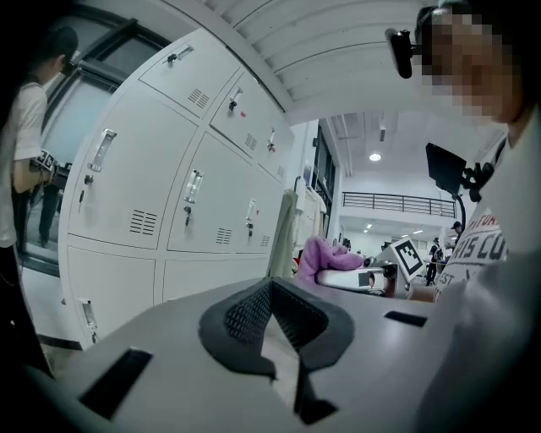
> Tell me which of the point at column 354, row 263 and the point at column 232, row 257 sits nearer to the lens.
the point at column 354, row 263
> Give the 3D distance separating the point at column 232, row 257 and the point at column 313, row 227. (in cm) A rough figure will do. Say it as you would aloud.
one hundred twenty-three centimetres
> What's the distance from my viewpoint to the point at column 240, row 150? (in cm) A rough figure will do. Say it as you would aloud.
fifty-two centimetres
> What depth would a depth sensor at the camera report for the point at column 301, row 309? (in cm) A rough figure will do. Say it as you would aloud.
seven centimetres
> Estimate the camera's range to the point at column 375, row 243. (in cm) A rough figure will do. Say it as you would aloud.
five hundred nine centimetres
> From the camera's point of view, which is nearer: the point at column 313, row 227 or the point at column 384, row 169?
the point at column 313, row 227
> how far is it the point at column 354, row 263 to the point at column 375, row 243
(in cm) A rough figure will do. Say it as you would aloud.
seven hundred ten centimetres
